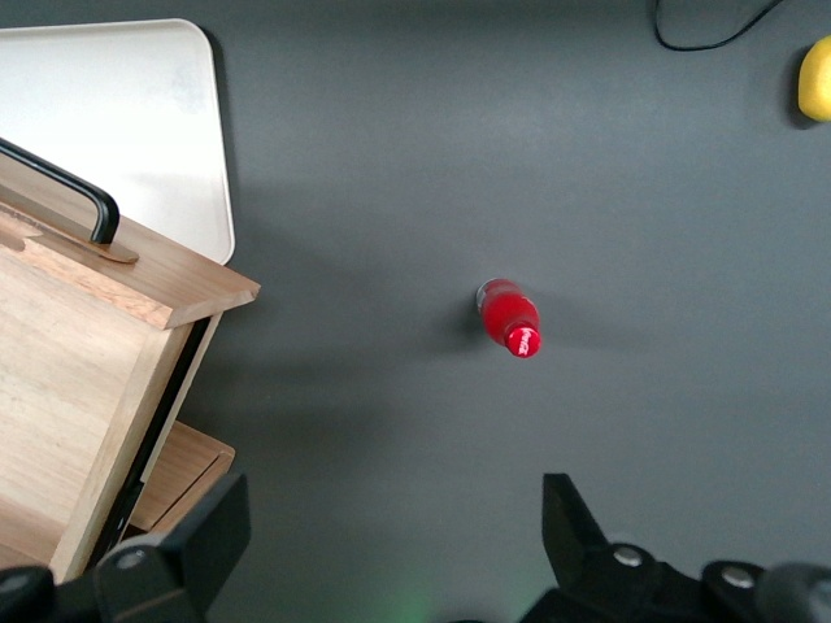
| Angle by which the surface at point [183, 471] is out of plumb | 0° |
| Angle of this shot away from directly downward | 12° |
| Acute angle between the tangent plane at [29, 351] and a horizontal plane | 0° |
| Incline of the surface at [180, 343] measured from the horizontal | 90° |
